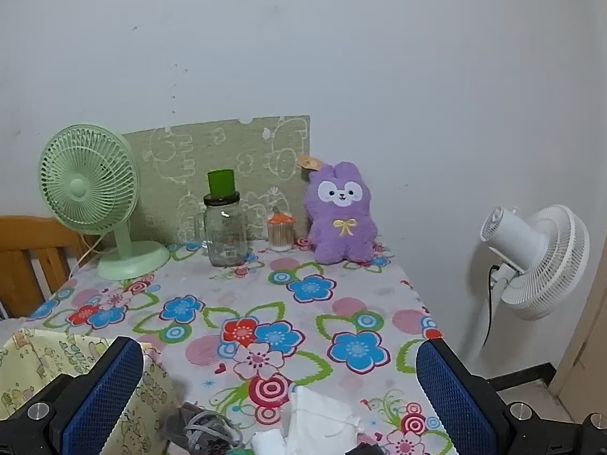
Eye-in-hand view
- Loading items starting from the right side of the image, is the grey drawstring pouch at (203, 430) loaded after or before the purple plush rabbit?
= after
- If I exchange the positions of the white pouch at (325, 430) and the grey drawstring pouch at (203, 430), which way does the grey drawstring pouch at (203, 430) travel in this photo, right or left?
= right
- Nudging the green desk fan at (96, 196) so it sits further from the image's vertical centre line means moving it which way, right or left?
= left
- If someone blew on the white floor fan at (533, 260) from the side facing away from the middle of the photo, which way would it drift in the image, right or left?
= left
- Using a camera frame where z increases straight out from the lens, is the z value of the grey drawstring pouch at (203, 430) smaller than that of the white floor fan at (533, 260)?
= yes
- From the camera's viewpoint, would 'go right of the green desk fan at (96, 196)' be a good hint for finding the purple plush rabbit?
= yes
